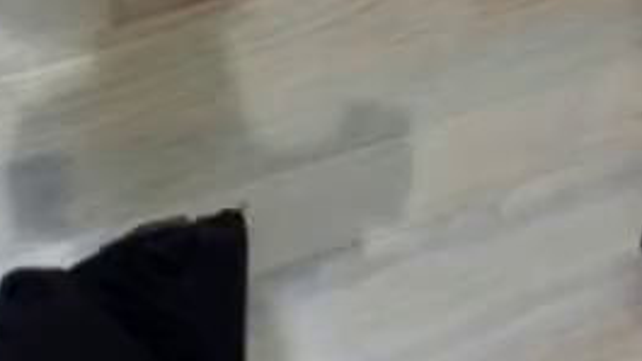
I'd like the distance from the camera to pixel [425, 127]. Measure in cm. Estimated at 46 centimetres.
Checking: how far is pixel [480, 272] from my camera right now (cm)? Around 48 centimetres.
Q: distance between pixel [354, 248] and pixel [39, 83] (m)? Around 0.18 metres.
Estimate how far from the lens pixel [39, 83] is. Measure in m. Somewhere near 0.40 metres.
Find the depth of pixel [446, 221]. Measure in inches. That's 19 inches.
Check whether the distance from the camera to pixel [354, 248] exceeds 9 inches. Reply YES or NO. YES.
